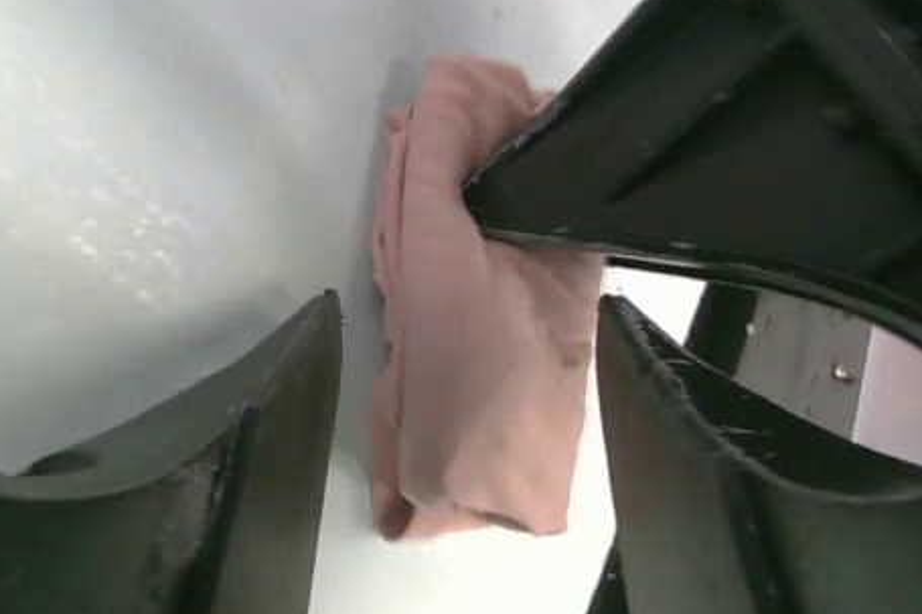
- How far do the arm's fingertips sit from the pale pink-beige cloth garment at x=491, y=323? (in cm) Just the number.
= 1.0
